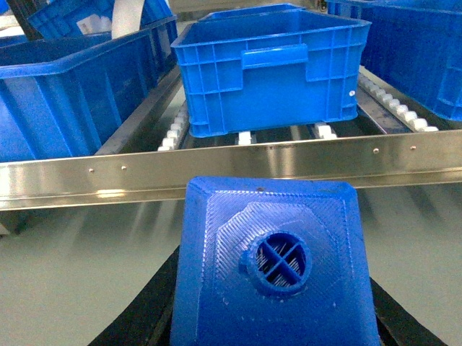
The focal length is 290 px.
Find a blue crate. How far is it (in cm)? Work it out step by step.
Location: (278, 68)
Opposite edges: (183, 81), (360, 60)
Apparent size = √((360 − 183)² + (81 − 60)²) = 178 px
Actual size ≈ 29.6 cm
Distance = focal length × actual size / apparent size = 290 × 29.6 / 178 = 48.2 cm
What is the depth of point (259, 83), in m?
0.490
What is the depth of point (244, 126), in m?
0.538
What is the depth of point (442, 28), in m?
0.483
